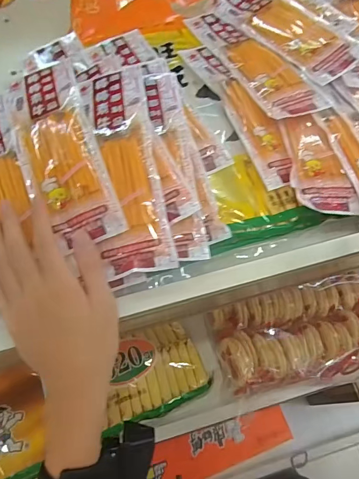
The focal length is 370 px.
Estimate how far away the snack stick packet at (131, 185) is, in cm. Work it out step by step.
Edges: (104, 73), (142, 272)
Physical size ~ 20.4 cm
Apparent size = sqrt((142 - 104)**2 + (272 - 73)**2) = 203 px
Distance = focal length * physical size / apparent size = 370 * 20.4 / 203 = 37.2 cm
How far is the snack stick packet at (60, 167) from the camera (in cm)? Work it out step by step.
Edges: (36, 70), (96, 242)
Physical size ~ 18.6 cm
Apparent size = sqrt((96 - 36)**2 + (242 - 70)**2) = 182 px
Distance = focal length * physical size / apparent size = 370 * 18.6 / 182 = 37.8 cm
